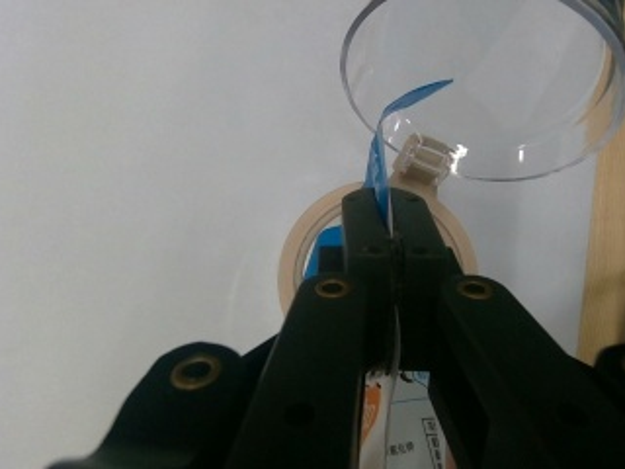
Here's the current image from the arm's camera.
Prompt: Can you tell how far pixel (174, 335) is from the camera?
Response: Maybe 25.5 centimeters.

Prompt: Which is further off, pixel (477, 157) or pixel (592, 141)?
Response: Pixel (477, 157) is deeper.

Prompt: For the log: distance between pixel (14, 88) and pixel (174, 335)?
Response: 18.4 centimeters

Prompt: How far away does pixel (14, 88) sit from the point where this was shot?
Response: I'd estimate 28.0 centimeters.

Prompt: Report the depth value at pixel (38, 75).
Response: Estimated at 28.1 centimeters.

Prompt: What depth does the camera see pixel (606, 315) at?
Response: Roughly 25.3 centimeters.

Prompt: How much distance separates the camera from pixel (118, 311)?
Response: Maybe 25.8 centimeters.

